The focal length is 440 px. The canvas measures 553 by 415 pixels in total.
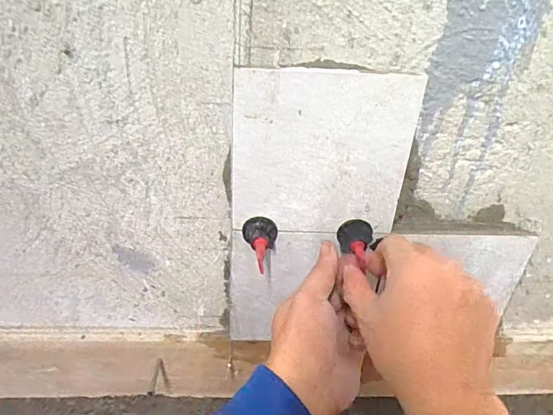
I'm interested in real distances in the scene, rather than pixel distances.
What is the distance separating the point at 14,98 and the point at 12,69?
0.023 m

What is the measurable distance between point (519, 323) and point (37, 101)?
550mm

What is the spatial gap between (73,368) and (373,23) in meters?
0.464

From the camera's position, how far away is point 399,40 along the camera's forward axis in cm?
33.5

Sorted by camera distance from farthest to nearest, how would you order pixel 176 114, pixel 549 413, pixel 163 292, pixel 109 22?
pixel 549 413, pixel 163 292, pixel 176 114, pixel 109 22

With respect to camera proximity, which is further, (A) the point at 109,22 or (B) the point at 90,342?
(B) the point at 90,342

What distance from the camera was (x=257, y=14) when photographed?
0.321 m

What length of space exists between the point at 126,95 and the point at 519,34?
31.0 cm

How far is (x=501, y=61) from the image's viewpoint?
0.347 m

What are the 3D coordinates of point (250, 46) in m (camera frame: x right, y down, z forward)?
(-0.020, -0.122, 0.332)

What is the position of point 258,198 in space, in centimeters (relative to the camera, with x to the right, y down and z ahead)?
(-1.6, -0.8, 38.4)

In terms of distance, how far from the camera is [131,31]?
0.323 meters

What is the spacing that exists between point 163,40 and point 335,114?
14.3 centimetres

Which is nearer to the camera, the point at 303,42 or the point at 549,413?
the point at 303,42

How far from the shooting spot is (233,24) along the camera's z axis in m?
0.324

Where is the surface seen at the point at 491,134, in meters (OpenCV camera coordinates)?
(0.188, -0.064, 0.381)

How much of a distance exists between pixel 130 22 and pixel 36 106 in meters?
0.105

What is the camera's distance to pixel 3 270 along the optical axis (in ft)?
1.429

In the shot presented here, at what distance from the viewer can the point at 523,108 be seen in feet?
1.213

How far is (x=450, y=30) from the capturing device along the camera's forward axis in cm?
33.2

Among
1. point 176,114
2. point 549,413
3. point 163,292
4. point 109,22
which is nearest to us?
point 109,22

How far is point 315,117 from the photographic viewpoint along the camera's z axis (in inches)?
13.52

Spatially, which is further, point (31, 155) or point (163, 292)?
point (163, 292)
